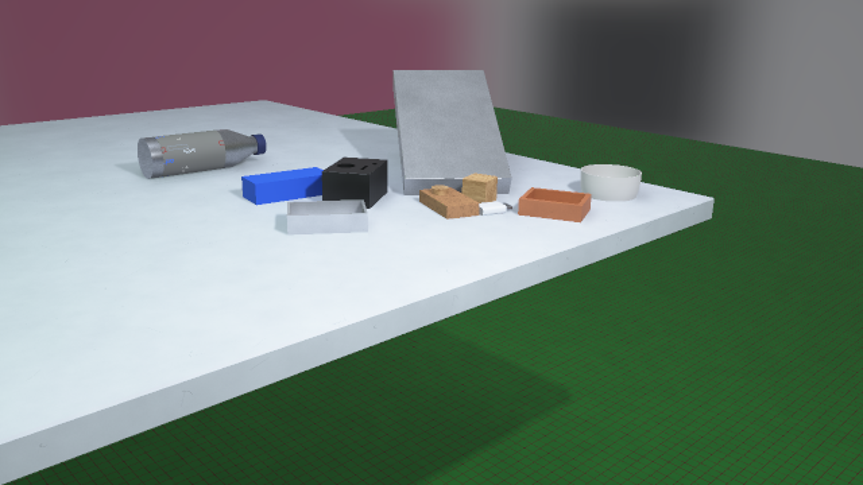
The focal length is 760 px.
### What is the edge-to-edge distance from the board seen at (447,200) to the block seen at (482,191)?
Approx. 6 millimetres.

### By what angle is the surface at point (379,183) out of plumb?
Approx. 0°.

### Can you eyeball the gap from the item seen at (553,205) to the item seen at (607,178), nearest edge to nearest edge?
Approx. 45 millimetres.

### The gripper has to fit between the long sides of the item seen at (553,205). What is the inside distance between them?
Approx. 48 millimetres.

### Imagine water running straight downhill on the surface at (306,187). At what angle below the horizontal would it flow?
Approx. 90°.

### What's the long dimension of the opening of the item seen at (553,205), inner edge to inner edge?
Approx. 63 millimetres.

